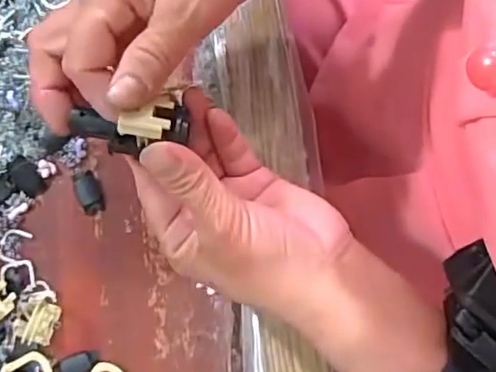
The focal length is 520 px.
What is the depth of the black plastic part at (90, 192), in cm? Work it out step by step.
Edge pixels: (80, 171), (97, 214)
Real size ≈ 2.7 cm
Size in the image = √((97 - 80)² + (214 - 171)²) = 46 px
Depth = focal length × real size / size in the image = 520 × 2.7 / 46 = 30.5 cm
